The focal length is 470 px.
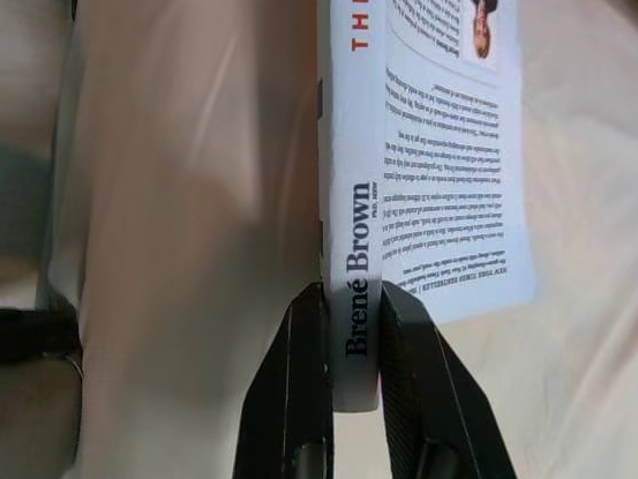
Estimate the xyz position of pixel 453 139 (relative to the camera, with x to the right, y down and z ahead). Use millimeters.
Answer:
(42, -31, 147)

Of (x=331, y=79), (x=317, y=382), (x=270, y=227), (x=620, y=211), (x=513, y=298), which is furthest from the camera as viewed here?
(x=620, y=211)

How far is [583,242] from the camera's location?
21.5 cm

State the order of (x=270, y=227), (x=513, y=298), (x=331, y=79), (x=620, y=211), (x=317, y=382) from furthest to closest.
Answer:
1. (x=620, y=211)
2. (x=513, y=298)
3. (x=270, y=227)
4. (x=331, y=79)
5. (x=317, y=382)

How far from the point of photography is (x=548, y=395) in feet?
0.660

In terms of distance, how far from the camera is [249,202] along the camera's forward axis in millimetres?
122

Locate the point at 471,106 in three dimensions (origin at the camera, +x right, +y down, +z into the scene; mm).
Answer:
(49, -43, 152)

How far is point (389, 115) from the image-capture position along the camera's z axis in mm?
125

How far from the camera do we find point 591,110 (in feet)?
0.715

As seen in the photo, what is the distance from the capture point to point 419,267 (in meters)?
0.135

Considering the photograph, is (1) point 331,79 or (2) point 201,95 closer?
(1) point 331,79

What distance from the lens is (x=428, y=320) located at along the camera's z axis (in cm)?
8.6

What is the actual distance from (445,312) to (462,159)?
0.049 meters

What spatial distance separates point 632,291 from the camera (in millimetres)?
240

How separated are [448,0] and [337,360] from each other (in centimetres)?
11.4

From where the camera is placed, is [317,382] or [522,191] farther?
[522,191]

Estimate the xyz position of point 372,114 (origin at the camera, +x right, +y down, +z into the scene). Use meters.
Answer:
(0.011, -0.025, 0.094)

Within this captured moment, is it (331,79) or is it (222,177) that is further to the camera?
(222,177)

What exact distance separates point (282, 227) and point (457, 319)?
64mm

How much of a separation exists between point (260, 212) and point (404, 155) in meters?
0.043

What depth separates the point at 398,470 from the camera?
0.080 meters

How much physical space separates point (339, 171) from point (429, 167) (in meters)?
0.054

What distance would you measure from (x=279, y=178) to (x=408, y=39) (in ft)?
0.174
